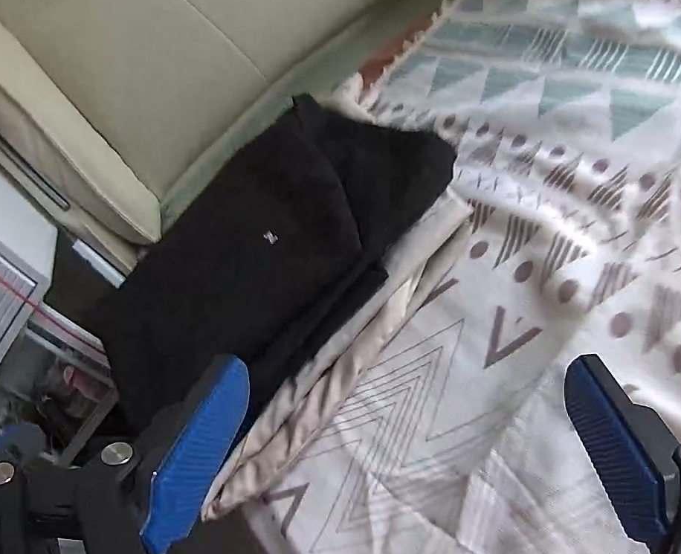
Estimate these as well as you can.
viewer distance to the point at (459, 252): 38 cm.
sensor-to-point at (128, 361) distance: 41 cm.
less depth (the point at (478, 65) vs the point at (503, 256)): The point at (503, 256).
